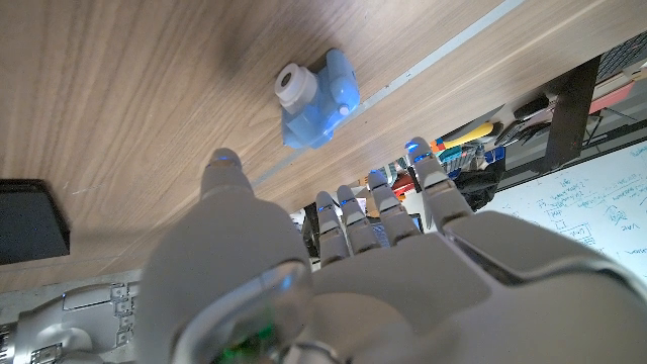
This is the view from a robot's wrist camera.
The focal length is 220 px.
more distant of the spot at (x=70, y=206) / the spot at (x=60, y=163): The spot at (x=70, y=206)
the spot at (x=214, y=20) → the spot at (x=60, y=163) length: 21.0 cm
distance camera to the spot at (x=214, y=20): 14.3 cm
depth to the spot at (x=451, y=34): 21.8 cm
the spot at (x=136, y=34) depth from viewpoint: 13.8 cm
3D dist the spot at (x=136, y=34) to the spot at (x=579, y=75): 75.5 cm
